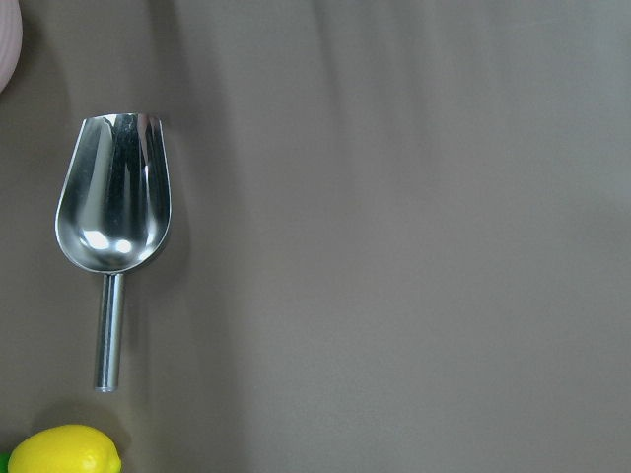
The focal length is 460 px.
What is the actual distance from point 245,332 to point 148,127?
0.205 meters

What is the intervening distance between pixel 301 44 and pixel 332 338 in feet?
0.885

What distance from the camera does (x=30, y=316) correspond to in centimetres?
42.4

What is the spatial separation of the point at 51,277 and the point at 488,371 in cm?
41.2

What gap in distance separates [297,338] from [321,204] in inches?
4.93

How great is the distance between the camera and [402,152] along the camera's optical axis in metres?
0.414

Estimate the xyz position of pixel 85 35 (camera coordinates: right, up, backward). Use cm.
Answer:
(-21.4, 18.4, -42.0)

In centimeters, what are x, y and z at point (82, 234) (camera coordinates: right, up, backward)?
(-19.6, 0.1, -38.2)

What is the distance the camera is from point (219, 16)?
417mm

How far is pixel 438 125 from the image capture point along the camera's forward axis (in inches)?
16.26

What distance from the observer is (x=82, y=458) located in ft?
1.235

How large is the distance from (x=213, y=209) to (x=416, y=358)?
230 mm

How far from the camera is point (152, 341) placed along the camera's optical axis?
0.422 m

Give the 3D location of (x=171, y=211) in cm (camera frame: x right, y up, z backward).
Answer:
(-12.5, 2.0, -39.2)

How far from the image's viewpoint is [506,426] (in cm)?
41.5

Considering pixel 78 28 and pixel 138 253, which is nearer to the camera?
pixel 138 253

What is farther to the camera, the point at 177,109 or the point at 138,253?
the point at 177,109

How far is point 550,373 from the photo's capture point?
413 mm

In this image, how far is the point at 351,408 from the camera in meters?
0.418

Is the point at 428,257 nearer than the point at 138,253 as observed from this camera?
No

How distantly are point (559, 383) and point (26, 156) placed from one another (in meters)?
0.533
